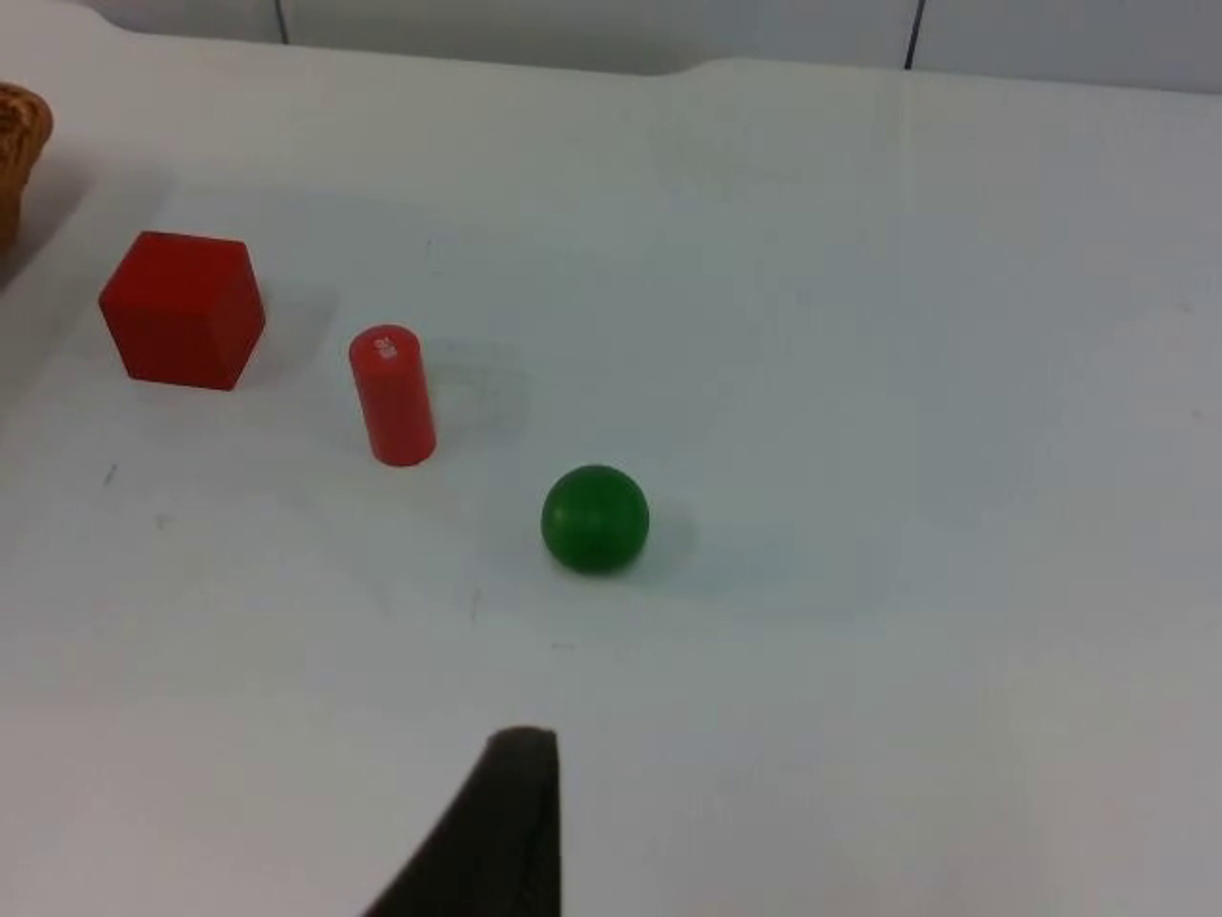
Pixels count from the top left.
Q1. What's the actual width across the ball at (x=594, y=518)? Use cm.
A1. 4.3 centimeters.

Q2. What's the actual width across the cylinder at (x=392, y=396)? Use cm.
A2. 3.0 centimeters.

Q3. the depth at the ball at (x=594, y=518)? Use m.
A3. 0.451 meters.

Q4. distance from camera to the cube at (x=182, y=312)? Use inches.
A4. 19.8 inches.

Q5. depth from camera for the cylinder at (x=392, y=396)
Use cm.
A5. 47.7 centimeters.

